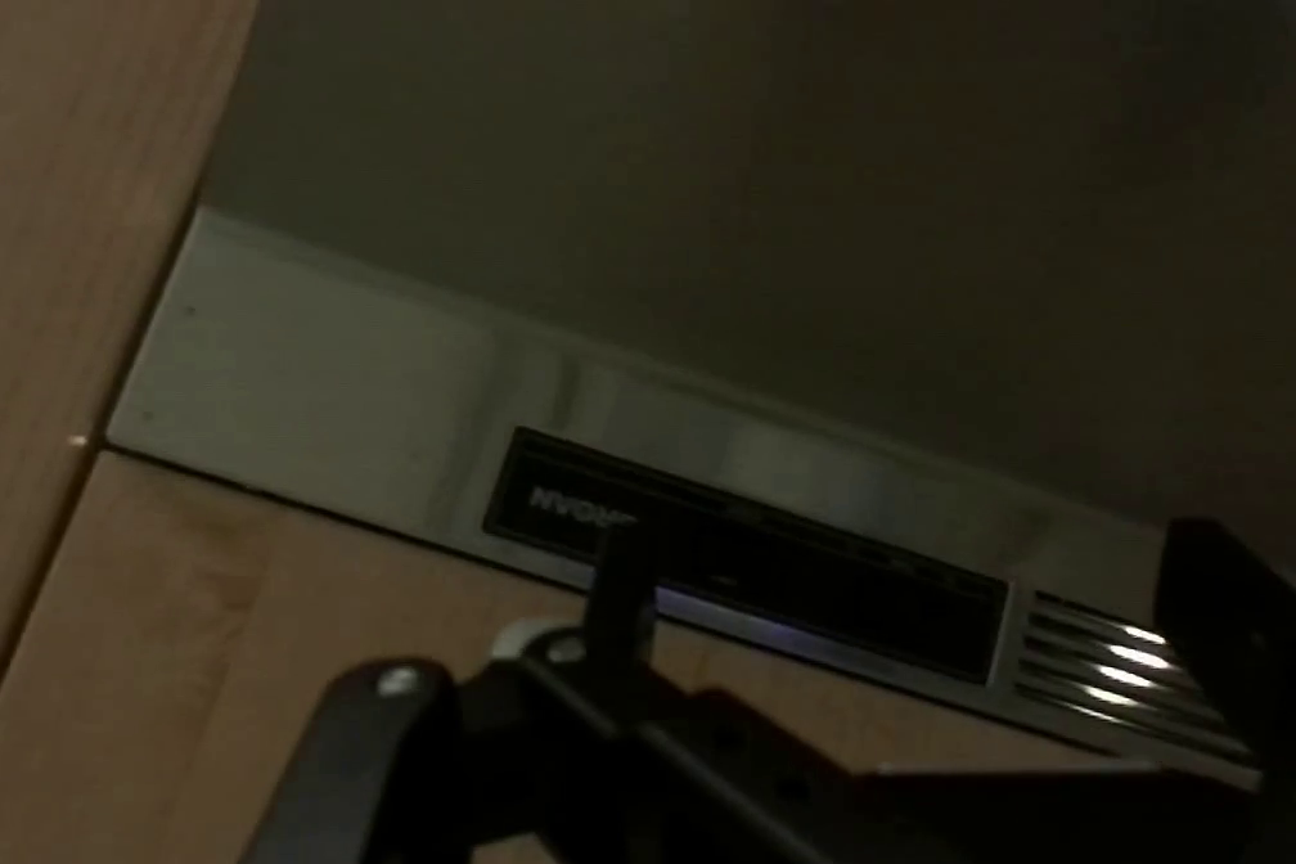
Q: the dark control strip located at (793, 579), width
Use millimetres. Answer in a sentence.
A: The real-world width of the dark control strip located at (793, 579) is close to 31 mm.
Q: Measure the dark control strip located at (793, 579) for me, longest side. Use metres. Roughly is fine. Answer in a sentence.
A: At full length, the dark control strip located at (793, 579) measures close to 0.15 m.
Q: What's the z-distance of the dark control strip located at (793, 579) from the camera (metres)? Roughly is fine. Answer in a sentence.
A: The depth of the dark control strip located at (793, 579) is 0.27 m.
